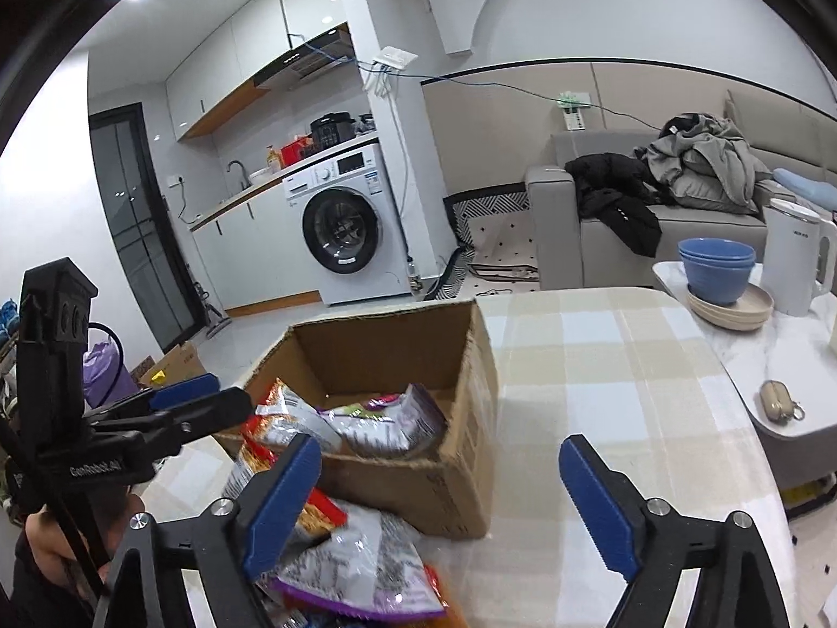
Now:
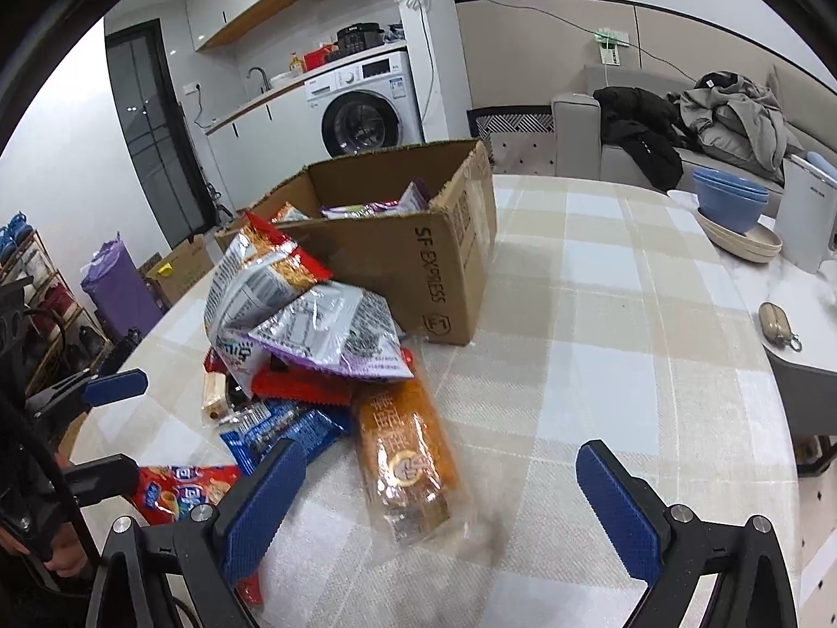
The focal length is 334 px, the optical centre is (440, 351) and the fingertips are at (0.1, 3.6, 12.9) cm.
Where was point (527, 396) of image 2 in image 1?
[546, 584]
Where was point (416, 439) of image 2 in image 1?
out of view
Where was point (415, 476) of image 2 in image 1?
out of view
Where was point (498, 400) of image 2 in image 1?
[520, 592]
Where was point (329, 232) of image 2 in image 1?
[337, 463]
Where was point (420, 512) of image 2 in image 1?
out of view
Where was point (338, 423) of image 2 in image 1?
out of view
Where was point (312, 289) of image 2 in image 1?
[331, 534]
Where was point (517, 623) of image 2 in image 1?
out of view
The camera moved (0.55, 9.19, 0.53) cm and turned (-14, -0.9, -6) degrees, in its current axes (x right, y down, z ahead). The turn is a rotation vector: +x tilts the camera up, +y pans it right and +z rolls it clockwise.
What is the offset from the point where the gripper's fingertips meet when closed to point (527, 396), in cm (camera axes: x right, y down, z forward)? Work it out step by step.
Same point in image 1: (546, 584)
Lens distortion: too large to triangulate
Estimated depth: about 20.9 cm
Right of the camera: about 5.6 cm
Down from the camera: about 2.9 cm
Offset = (right, down, depth) - fingertips = (5.6, 2.9, 20.9) - (0.1, 3.6, 12.9) = (5.5, -0.7, 8.0) cm
If I closed now, would that point be between the fingertips? no
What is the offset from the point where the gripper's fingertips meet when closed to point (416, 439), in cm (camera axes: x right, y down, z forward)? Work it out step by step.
Same point in image 1: out of view, so can't triangulate
Estimated depth: about 16.2 cm
Right of the camera = (x - centre x) * depth / focal length = (416 - 440) * 16.2 / 334 = -1.2 cm
Down from the camera = (y - centre y) * depth / focal length = (439 - 351) * 16.2 / 334 = 4.3 cm
Offset = (right, down, depth) - fingertips = (-1.2, 4.3, 16.2) - (0.1, 3.6, 12.9) = (-1.3, 0.7, 3.3) cm
If I closed now, would that point be between the fingertips? no
